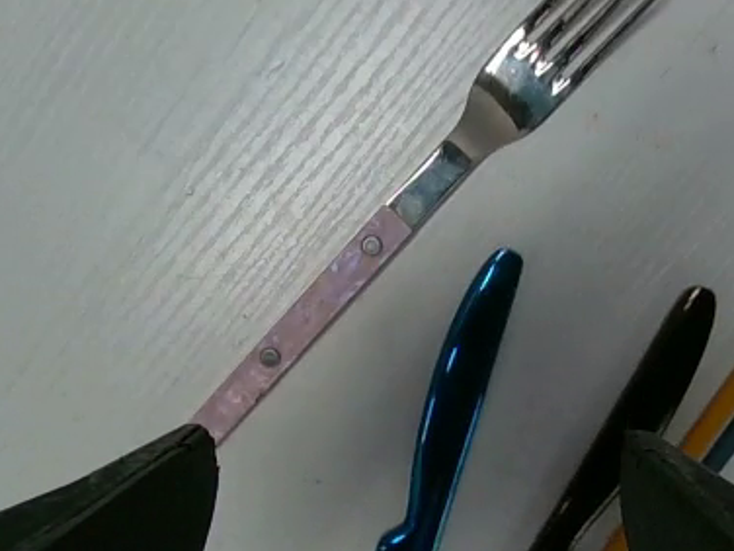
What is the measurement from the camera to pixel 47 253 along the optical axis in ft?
0.82

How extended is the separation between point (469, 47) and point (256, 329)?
10.6cm

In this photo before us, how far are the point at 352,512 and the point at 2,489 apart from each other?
117 millimetres

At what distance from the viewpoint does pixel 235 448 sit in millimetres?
249

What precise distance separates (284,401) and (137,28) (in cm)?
11.9

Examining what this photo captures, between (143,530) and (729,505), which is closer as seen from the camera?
(729,505)

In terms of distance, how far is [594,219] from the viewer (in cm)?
23.0

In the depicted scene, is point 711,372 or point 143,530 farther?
point 711,372

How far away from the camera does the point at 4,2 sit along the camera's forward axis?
0.24 meters

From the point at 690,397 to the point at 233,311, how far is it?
146 millimetres

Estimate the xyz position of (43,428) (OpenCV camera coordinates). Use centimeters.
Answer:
(-10.5, 5.0, 25.6)

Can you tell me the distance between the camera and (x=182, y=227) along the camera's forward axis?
9.59 inches

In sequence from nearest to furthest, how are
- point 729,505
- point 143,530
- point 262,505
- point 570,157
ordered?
point 729,505 < point 143,530 < point 570,157 < point 262,505

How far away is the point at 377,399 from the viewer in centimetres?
24.3

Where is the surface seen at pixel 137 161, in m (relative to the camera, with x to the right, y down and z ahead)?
(-0.068, -0.034, 0.243)

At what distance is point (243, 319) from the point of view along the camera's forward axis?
0.24 m

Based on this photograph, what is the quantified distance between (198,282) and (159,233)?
0.061 ft

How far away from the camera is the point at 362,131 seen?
23.5cm

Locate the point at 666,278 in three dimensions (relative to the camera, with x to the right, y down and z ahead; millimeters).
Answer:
(92, 1, 229)

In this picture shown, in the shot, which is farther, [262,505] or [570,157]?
[262,505]

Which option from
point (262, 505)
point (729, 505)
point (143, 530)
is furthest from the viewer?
point (262, 505)

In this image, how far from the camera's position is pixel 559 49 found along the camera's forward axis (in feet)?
0.74

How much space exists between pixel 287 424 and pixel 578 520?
9.9cm
